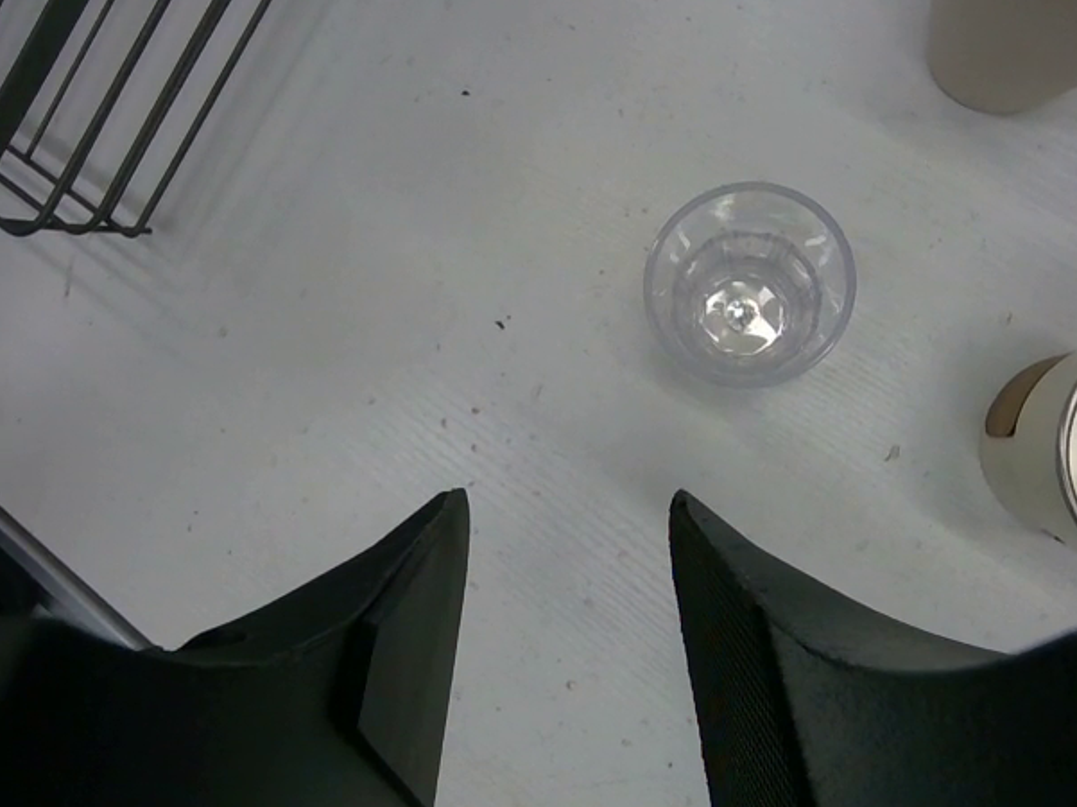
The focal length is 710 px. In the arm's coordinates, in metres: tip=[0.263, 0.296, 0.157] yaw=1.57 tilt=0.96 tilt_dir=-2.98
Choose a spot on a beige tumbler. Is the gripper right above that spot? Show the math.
Beige tumbler: pixel (1020, 33)
Going straight down, the gripper lands at: (650, 472)
Offset right in the picture: about 0.118 m
Offset up in the picture: about 0.129 m
Picture right, in the arm's axes = (cos(yaw), sin(yaw)) = (cos(1.57), sin(1.57)) = (0.001, 1.000)
Picture up, in the arm's axes = (-sin(yaw), cos(yaw)) = (-1.000, 0.001)
Move = offset right * picture right + offset up * picture up = 0.118 * (0.001, 1.000) + 0.129 * (-1.000, 0.001) = (-0.129, 0.118) m
Goal = tip + move = (0.263, 0.296) + (-0.129, 0.118) = (0.134, 0.414) m
Distance to move = sqrt((-0.129)^2 + 0.118^2) = 0.175 m
Lined up (within 0.02 m)? 0.175 >= 0.02, so no
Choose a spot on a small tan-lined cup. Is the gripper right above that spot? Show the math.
Small tan-lined cup: pixel (1056, 431)
Going straight down, the gripper lands at: (650, 472)
Offset right in the picture: about 0.120 m
Offset up in the picture: about 0.013 m
Picture right, in the arm's axes = (cos(yaw), sin(yaw)) = (cos(1.57), sin(1.57)) = (0.001, 1.000)
Picture up, in the arm's axes = (-sin(yaw), cos(yaw)) = (-1.000, 0.001)
Move = offset right * picture right + offset up * picture up = 0.120 * (0.001, 1.000) + 0.013 * (-1.000, 0.001) = (-0.013, 0.120) m
Goal = tip + move = (0.263, 0.296) + (-0.013, 0.120) = (0.250, 0.416) m
Distance to move = sqrt((-0.013)^2 + 0.120^2) = 0.121 m
Lined up (within 0.02 m)? 0.121 >= 0.02, so no
